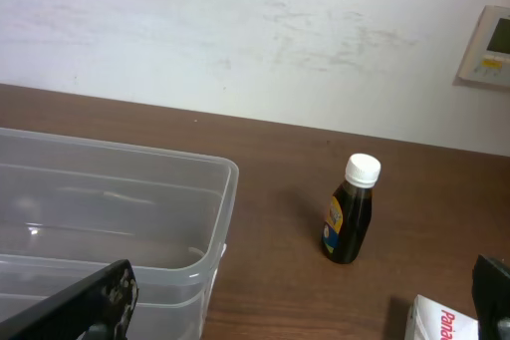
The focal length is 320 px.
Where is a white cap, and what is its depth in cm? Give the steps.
Location: (365, 166)
Edges: (346, 165), (378, 176)
Size in the image = √((378 - 346)² + (176 - 165)²) = 34 px
Real size ≈ 2.9 cm
Depth = focal length × real size / size in the image = 320 × 2.9 / 34 = 27.3 cm
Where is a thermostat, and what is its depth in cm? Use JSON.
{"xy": [506, 52], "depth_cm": 59.1}
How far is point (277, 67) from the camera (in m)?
0.590
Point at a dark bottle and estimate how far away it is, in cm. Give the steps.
Location: (351, 201)
Edges: (331, 202), (371, 214)
Size in the image = √((371 - 331)² + (214 - 202)²) = 42 px
Real size ≈ 4.0 cm
Depth = focal length × real size / size in the image = 320 × 4.0 / 42 = 30.5 cm
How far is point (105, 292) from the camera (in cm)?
7.6
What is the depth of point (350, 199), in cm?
30.5
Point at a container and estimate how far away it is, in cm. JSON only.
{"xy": [88, 203], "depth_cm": 29.6}
